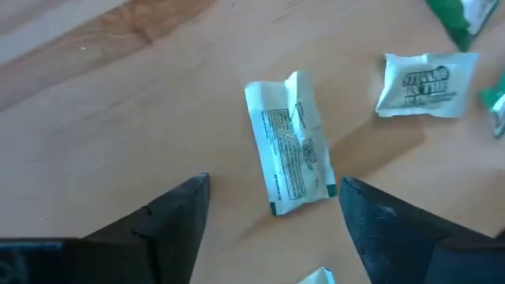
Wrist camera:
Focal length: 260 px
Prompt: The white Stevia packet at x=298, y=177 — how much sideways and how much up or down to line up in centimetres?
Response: 0.9 centimeters right / 0.3 centimeters up.

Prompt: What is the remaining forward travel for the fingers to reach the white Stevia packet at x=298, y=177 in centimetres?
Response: 0.5 centimeters.

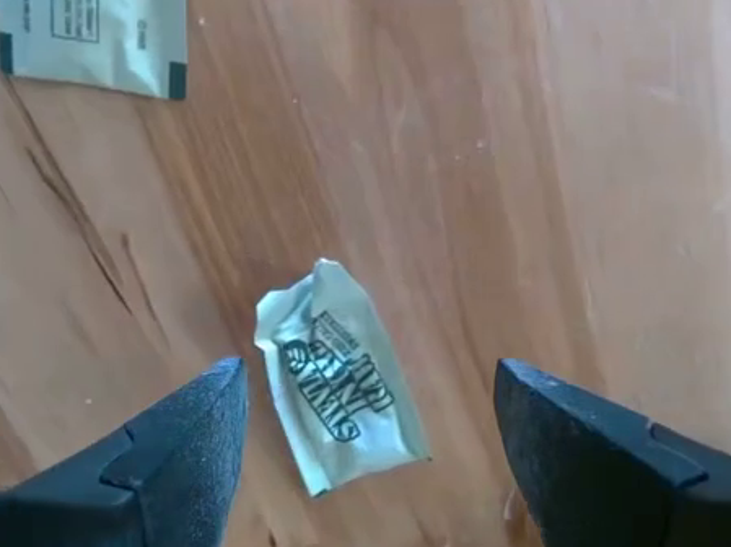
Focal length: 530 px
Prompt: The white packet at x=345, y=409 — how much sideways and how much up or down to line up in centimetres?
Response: 0.6 centimeters left / 1.8 centimeters down.

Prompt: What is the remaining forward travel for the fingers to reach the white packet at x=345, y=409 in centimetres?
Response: 1.6 centimeters.

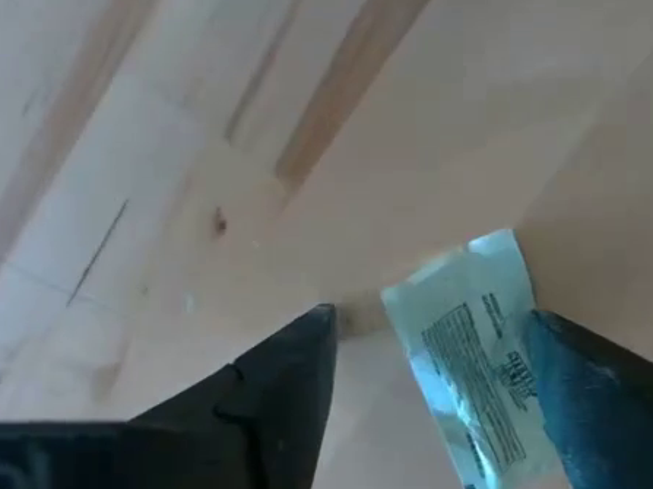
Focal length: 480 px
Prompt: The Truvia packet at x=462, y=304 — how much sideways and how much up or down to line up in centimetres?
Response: 0.6 centimeters right / 0.5 centimeters up.

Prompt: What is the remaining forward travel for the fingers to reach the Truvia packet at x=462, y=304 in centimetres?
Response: 0.6 centimeters.

